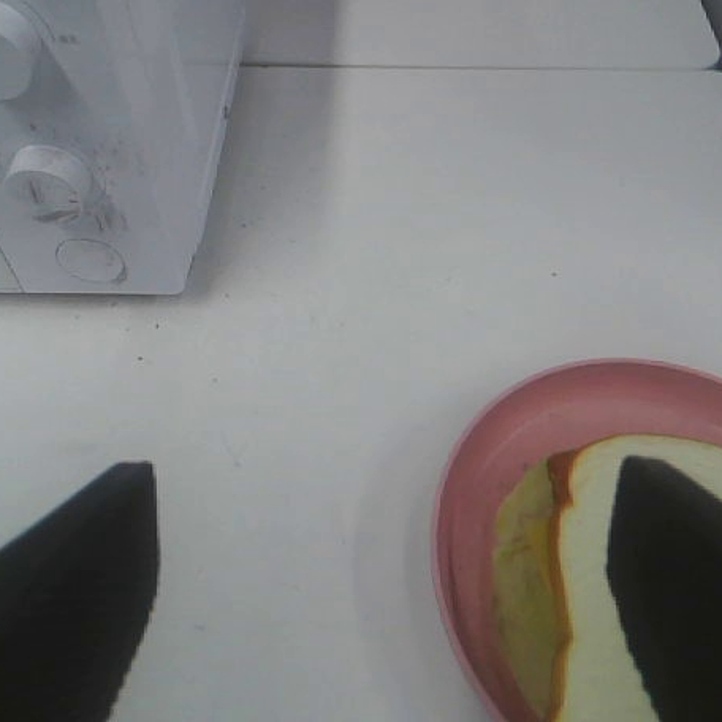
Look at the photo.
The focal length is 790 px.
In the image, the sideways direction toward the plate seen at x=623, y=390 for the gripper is right.
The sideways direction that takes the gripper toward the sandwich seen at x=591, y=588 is right.
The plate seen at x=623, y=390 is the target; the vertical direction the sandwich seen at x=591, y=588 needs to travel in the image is up.
